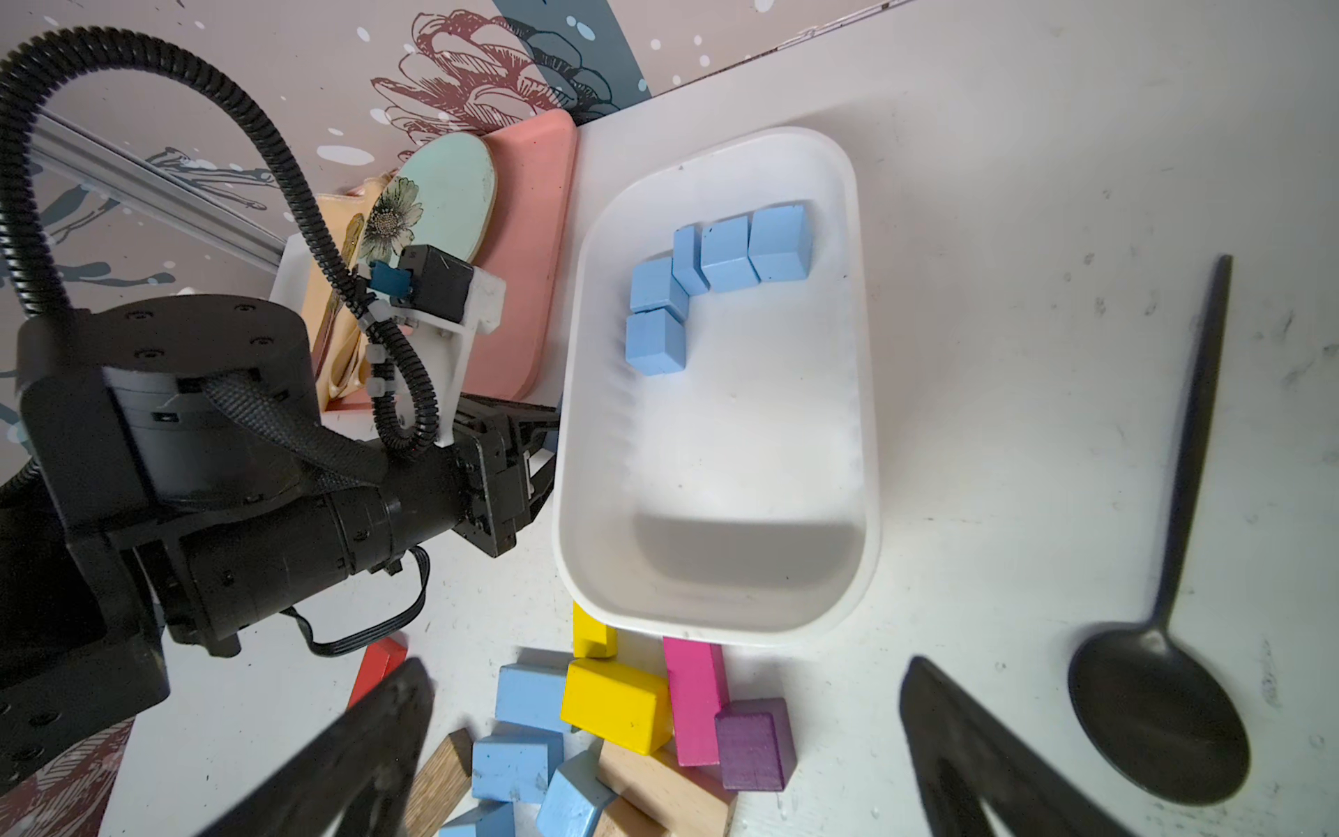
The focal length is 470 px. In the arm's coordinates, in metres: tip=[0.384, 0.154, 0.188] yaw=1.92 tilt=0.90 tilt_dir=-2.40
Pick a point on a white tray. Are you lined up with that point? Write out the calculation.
White tray: pixel (718, 489)
Going straight down, the gripper lands at: (787, 640)
Gap right in the image ≈ -0.048 m
Gap up in the image ≈ 0.073 m
Image right, in the arm's axes = (cos(yaw), sin(yaw)) = (cos(1.92), sin(1.92)) = (-0.342, 0.940)
Image up, in the arm's axes = (-sin(yaw), cos(yaw)) = (-0.940, -0.342)
Move = gap right × image right + gap up × image up = -0.048 × (-0.342, 0.940) + 0.073 × (-0.940, -0.342) = (-0.052, -0.070) m
New position = tip + move = (0.384, 0.154) + (-0.052, -0.070) = (0.332, 0.084) m
Length of the move = √((-0.052)² + (-0.070)²) = 0.087 m
Lined up (within 0.02 m)? 0.087 ≥ 0.02, so no
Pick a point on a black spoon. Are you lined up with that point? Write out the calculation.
Black spoon: pixel (1155, 710)
Going straight down, the gripper lands at: (787, 640)
Gap right in the image ≈ 0.124 m
Gap up in the image ≈ -0.020 m
Image right, in the arm's axes = (cos(yaw), sin(yaw)) = (cos(1.92), sin(1.92)) = (-0.342, 0.940)
Image up, in the arm's axes = (-sin(yaw), cos(yaw)) = (-0.940, -0.342)
Move = gap right × image right + gap up × image up = 0.124 × (-0.342, 0.940) + (-0.020) × (-0.940, -0.342) = (-0.024, 0.123) m
New position = tip + move = (0.384, 0.154) + (-0.024, 0.123) = (0.360, 0.277) m
Length of the move = √((-0.024)² + 0.123²) = 0.125 m
Lined up (within 0.02 m)? 0.125 ≥ 0.02, so no
